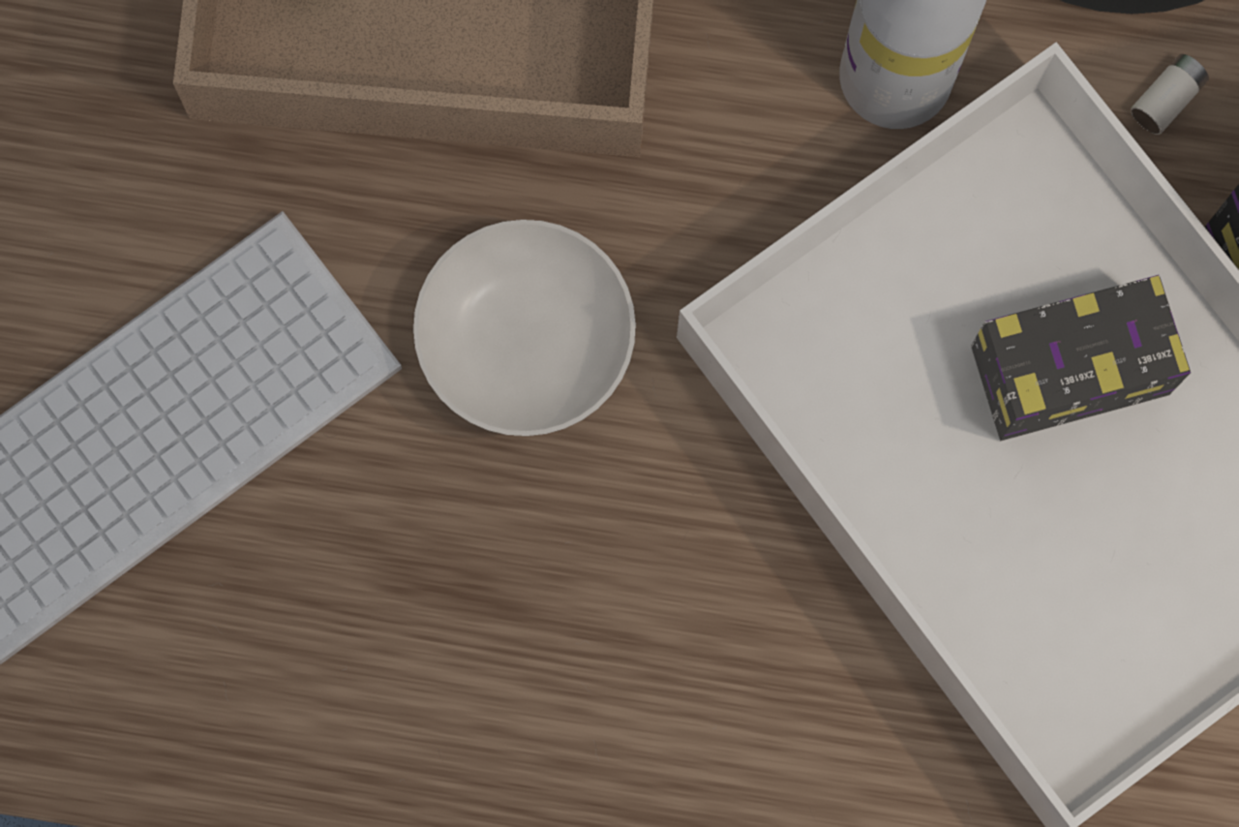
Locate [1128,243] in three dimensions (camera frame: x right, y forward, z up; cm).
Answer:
(33.5, 185.3, 11.2)

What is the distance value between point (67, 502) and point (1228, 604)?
0.746 metres

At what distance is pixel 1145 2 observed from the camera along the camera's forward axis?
1868 mm

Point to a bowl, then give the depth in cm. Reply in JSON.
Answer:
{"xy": [524, 327], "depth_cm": 183.8}

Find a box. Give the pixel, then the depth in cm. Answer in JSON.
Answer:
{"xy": [1079, 357], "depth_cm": 176.6}

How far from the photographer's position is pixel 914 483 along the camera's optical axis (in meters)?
1.820

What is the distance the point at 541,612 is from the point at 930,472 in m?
0.267

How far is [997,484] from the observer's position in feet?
5.972

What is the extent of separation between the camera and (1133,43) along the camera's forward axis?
188.4 cm

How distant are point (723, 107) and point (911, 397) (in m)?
0.232

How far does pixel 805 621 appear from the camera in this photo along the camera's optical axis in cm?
180.5

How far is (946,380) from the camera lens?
1.834 metres

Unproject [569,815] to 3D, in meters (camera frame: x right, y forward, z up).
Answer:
(-0.031, 1.779, -0.254)

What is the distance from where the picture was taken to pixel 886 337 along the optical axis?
183.9cm

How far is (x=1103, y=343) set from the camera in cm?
176.8

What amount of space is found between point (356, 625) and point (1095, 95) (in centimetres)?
58.1
